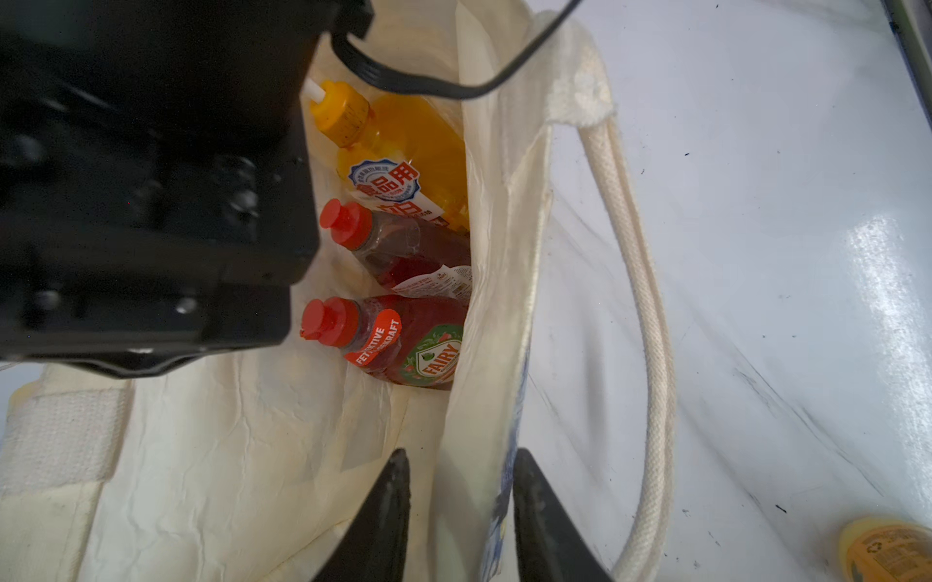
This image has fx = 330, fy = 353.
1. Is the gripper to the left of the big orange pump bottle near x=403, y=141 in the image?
no
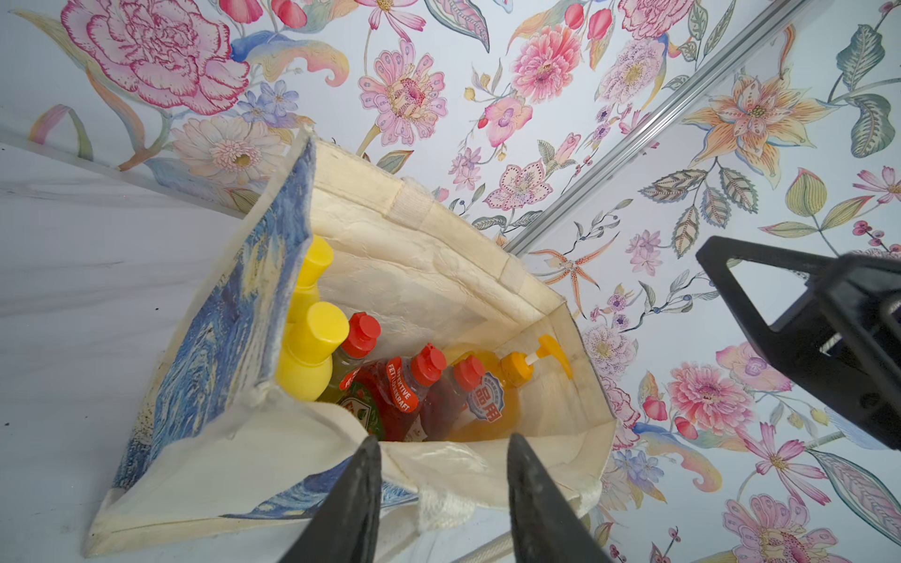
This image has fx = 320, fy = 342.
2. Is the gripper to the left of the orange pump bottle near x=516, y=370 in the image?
yes
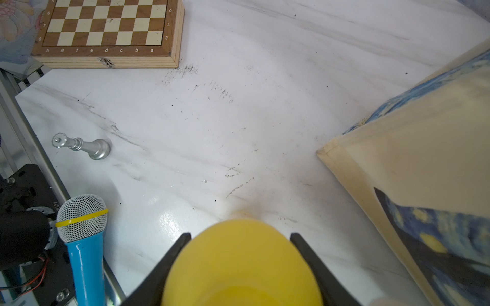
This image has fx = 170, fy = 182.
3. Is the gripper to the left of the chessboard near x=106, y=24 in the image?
no
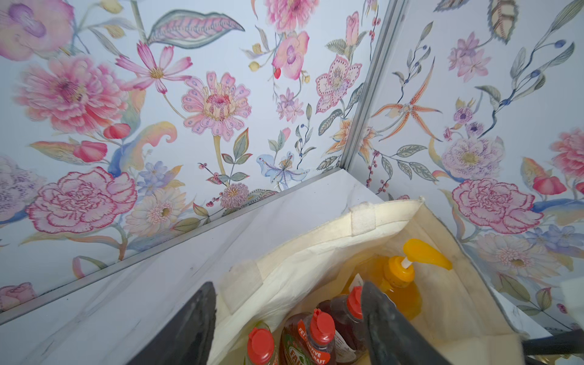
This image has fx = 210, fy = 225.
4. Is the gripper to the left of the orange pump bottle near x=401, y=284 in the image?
yes
